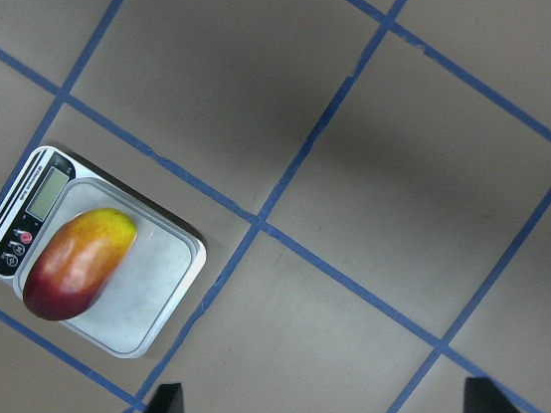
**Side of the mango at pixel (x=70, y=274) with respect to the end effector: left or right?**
left

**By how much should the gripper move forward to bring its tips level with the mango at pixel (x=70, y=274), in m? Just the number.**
0.235

